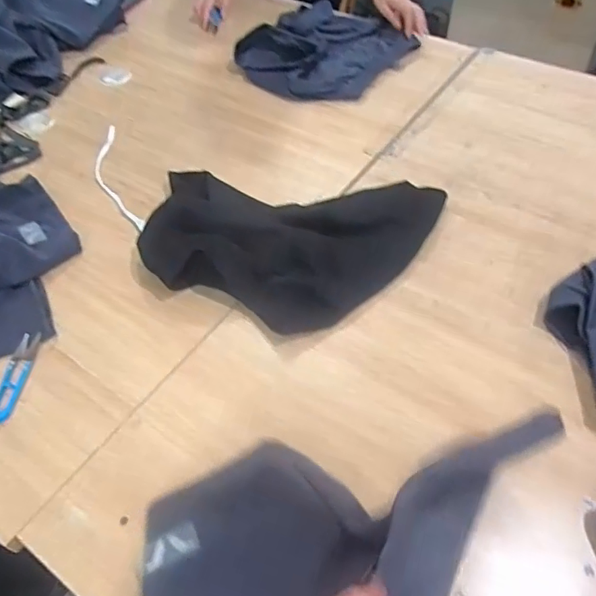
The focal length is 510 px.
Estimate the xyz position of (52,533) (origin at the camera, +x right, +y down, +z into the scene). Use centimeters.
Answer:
(-24.6, 23.5, 51.8)

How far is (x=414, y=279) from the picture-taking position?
27.30 inches

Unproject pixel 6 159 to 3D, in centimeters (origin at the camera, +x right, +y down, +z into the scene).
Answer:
(-49.9, -23.7, 88.4)

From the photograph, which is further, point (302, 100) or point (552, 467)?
point (302, 100)

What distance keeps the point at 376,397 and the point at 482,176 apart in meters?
0.439

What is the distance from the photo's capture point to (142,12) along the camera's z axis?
1260mm

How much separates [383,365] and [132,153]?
0.586 metres

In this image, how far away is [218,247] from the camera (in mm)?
688

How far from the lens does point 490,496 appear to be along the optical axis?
1.669ft

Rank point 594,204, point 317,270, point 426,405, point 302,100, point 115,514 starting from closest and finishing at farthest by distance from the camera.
point 115,514 → point 426,405 → point 317,270 → point 594,204 → point 302,100

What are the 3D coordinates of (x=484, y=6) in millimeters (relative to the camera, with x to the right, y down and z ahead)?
(674, -1048, 1834)

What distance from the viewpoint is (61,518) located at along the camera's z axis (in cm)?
52.7

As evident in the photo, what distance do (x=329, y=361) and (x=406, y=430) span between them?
0.125 metres

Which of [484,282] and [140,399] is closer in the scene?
[140,399]

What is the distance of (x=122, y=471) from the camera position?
1.825 ft

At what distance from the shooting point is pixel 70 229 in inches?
30.27

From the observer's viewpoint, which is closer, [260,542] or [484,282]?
[260,542]

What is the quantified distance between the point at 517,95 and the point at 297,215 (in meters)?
0.549

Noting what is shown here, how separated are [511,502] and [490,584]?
3.19 inches

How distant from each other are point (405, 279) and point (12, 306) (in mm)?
527

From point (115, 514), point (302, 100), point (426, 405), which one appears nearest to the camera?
point (115, 514)

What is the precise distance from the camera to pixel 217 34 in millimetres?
1192

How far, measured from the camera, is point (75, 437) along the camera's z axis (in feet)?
1.891
